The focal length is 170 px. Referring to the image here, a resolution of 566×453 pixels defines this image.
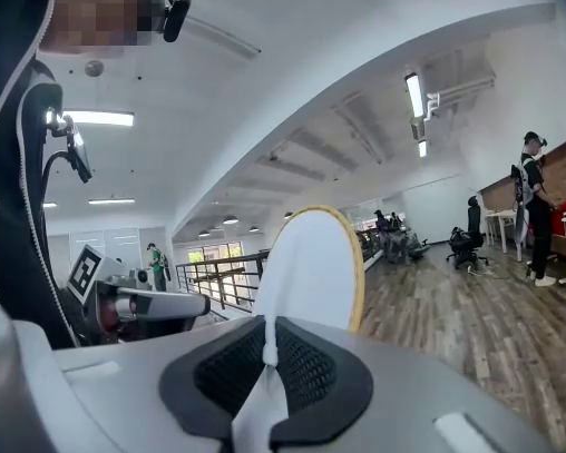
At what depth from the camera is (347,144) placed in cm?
441.0

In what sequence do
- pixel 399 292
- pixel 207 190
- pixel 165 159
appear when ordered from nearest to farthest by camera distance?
pixel 399 292
pixel 207 190
pixel 165 159

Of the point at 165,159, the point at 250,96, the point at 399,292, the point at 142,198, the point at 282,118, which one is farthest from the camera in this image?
the point at 142,198

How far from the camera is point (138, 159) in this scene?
3.09 metres

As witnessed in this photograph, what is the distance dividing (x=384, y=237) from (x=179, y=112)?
17.975 ft

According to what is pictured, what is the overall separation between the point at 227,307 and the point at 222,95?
356.0 cm

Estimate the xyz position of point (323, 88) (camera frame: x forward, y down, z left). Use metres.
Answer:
(1.093, -1.071, -0.326)

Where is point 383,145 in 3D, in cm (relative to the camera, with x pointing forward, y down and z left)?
(438.2, -242.2, -300.4)

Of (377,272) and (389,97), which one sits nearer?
(389,97)

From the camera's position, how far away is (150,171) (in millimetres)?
3707

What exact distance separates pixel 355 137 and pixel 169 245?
6279 millimetres

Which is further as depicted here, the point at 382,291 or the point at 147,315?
the point at 382,291

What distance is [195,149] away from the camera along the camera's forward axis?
125.02 inches

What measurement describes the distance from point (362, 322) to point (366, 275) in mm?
2077

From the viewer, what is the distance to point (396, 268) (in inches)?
133.63

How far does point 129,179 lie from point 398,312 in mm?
6480

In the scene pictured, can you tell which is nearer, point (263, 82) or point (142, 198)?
point (263, 82)

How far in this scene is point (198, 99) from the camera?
2.21 m

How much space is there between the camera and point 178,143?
10.073ft

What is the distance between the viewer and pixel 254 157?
191.5cm

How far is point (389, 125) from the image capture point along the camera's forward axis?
11.248 ft

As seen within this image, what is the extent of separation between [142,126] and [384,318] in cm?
479.0

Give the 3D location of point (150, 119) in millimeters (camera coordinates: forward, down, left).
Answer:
(2226, -1951, 2320)
